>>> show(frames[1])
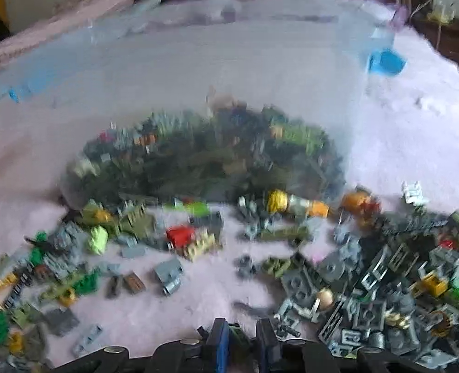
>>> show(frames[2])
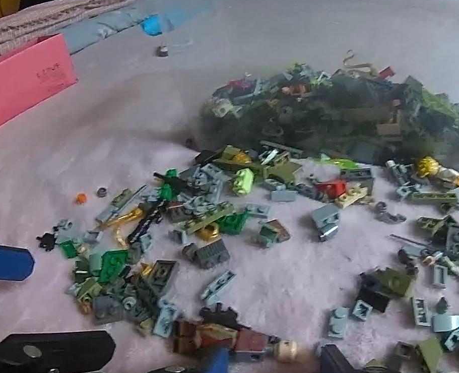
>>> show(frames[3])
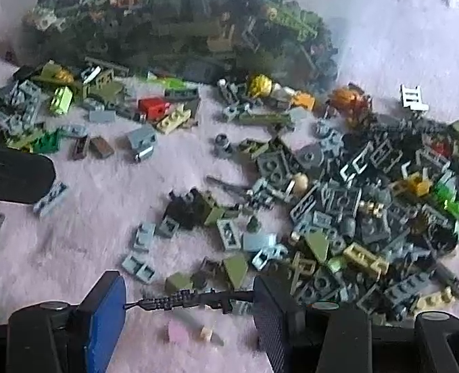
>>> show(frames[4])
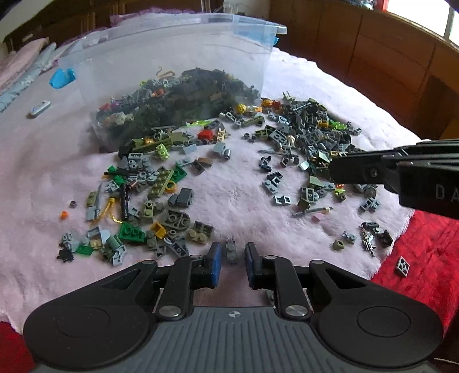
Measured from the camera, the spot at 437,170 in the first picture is 0.28 meters away.
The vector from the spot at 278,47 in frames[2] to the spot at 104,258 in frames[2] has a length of 0.17 meters.
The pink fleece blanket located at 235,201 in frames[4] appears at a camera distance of 0.19 meters.
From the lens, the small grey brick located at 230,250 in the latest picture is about 0.16 meters away.
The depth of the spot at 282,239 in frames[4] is 0.17 meters.
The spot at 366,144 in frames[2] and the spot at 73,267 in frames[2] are 0.22 meters apart.
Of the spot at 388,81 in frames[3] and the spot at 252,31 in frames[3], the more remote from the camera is the spot at 388,81 in frames[3].
